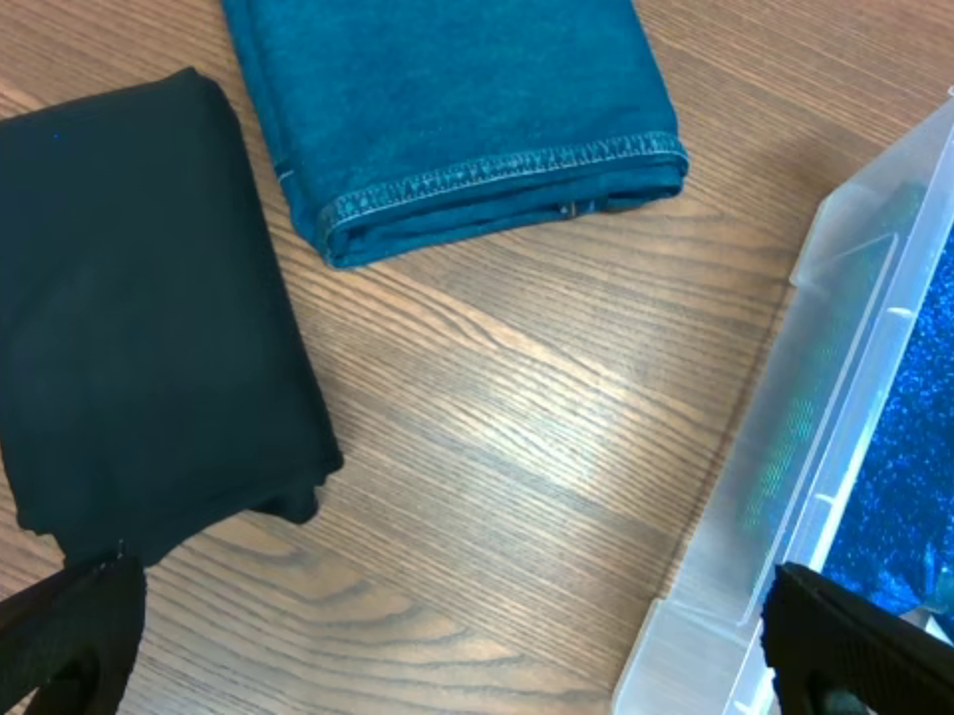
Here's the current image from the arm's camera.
Image-space vertical direction of the blue denim cloth located at [470, 120] relative to the black cloth located at [159, 406]: up or down? -> up
Right or left — which way should the gripper go to line up with the black cloth located at [159, 406]? -> left
Pretend the robot grabs the black cloth located at [159, 406] and brings it to the blue denim cloth located at [470, 120]. Does the gripper carry it left or right in the frame? -> right
